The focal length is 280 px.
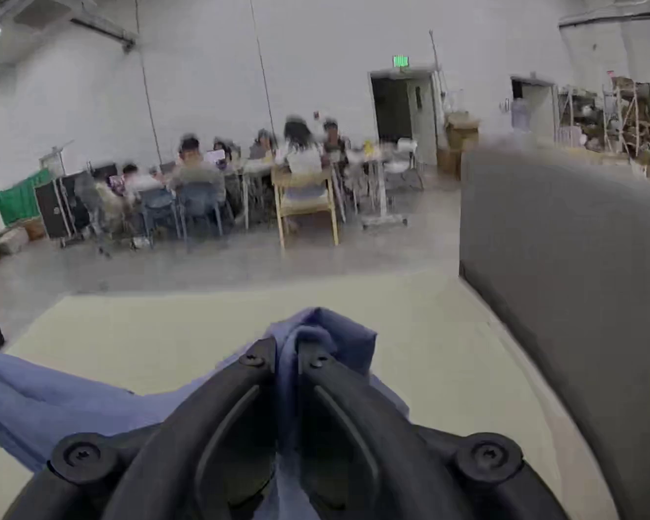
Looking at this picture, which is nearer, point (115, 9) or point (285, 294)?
point (285, 294)

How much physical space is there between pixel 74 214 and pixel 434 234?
18.686 ft

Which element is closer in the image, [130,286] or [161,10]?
[130,286]

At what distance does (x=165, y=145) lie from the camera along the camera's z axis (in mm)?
4945

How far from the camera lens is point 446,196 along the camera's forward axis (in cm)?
378.3

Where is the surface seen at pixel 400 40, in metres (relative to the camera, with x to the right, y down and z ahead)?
(1.737, -4.412, 4.455)

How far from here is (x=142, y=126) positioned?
4.685m

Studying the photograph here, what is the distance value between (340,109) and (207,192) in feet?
11.998

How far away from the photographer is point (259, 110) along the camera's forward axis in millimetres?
4881

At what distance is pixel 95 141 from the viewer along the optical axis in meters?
4.631

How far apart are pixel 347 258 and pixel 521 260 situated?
5.779ft

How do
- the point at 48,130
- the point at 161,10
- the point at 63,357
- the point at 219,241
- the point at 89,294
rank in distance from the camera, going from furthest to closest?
the point at 48,130
the point at 161,10
the point at 219,241
the point at 89,294
the point at 63,357

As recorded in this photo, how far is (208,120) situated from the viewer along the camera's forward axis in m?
4.842

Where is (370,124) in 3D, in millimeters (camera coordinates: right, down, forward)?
(989, -2709, 5212)

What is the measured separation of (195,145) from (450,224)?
2740 mm

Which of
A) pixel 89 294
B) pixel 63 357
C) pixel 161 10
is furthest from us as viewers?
pixel 161 10

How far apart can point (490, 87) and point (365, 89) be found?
3.151 meters

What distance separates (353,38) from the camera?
14.392ft

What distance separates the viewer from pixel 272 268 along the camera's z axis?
7.617ft

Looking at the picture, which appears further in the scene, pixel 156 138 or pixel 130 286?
pixel 156 138

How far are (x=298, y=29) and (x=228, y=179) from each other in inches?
146.58

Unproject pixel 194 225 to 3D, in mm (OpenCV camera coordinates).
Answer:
(-1833, -462, 3619)

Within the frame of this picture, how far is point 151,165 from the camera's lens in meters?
5.090
